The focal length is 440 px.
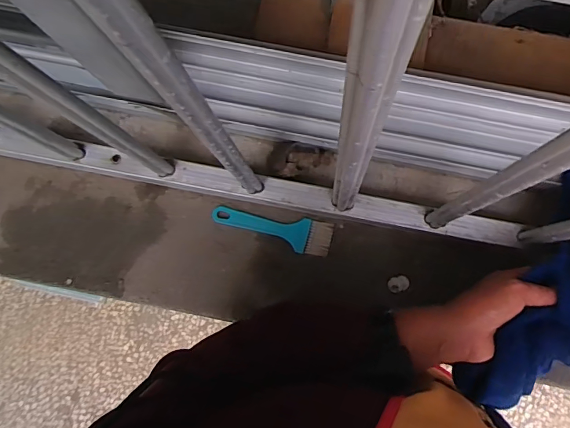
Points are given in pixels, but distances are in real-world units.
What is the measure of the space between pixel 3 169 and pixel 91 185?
11.9 centimetres

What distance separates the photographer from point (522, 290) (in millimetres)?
396

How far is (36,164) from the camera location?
58.4 centimetres

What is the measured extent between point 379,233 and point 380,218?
0.098 ft

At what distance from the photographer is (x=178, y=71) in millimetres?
232

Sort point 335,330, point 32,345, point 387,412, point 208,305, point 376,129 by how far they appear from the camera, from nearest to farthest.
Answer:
point 376,129, point 387,412, point 335,330, point 208,305, point 32,345

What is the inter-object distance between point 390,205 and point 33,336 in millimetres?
1324

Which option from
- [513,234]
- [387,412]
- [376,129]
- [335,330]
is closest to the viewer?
[376,129]

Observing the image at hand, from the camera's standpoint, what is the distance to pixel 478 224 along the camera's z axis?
503mm

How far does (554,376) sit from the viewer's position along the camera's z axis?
49.9cm

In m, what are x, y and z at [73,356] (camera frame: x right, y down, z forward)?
(-0.644, 0.437, 1.402)

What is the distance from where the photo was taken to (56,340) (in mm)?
1400

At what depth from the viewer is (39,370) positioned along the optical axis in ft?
4.552

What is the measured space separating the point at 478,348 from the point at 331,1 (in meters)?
0.558

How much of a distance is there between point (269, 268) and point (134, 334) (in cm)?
102.2

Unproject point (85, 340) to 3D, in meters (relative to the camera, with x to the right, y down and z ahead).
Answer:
(-0.610, 0.390, 1.402)

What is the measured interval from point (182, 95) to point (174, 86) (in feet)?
0.042

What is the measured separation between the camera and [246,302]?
536 millimetres

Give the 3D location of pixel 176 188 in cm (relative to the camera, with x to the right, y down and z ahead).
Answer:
(-13.3, -3.1, 55.5)

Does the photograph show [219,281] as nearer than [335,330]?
No

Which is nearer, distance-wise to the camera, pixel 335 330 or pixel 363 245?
pixel 335 330

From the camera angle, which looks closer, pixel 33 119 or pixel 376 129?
pixel 376 129

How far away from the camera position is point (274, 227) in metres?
0.551
